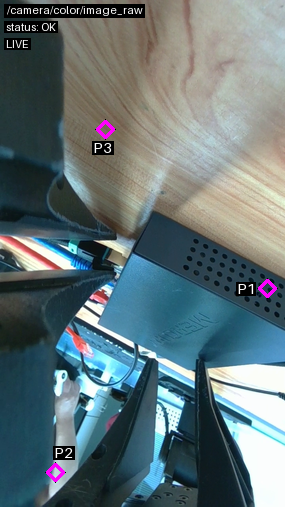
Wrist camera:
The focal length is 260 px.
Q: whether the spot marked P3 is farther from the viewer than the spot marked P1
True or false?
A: false
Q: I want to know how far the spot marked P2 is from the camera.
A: The camera's distance to the spot marked P2 comes out to 75.0cm.
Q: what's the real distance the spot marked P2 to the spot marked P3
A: The real-world distance between the spot marked P2 and the spot marked P3 is approximately 97.5cm.
